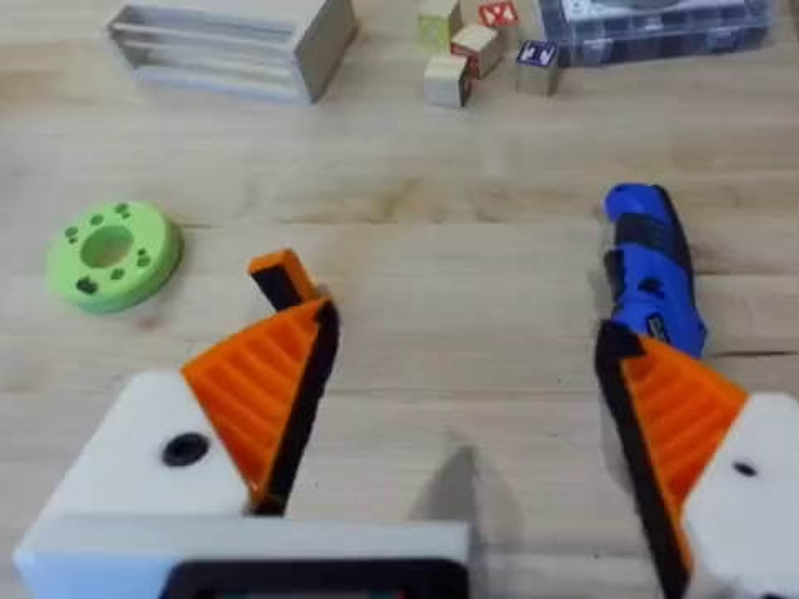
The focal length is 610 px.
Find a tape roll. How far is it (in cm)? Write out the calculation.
Pixel: (115, 248)
Opposite edges: (69, 300), (158, 211)
Size in the image = √((158 - 69)² + (300 - 211)²) = 126 px
True size ≈ 8.5 cm
Distance = focal length × true size / size in the image = 610 × 8.5 / 126 = 41.2 cm
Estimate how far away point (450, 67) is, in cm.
48.8
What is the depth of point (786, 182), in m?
0.45
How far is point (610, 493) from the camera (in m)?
0.35
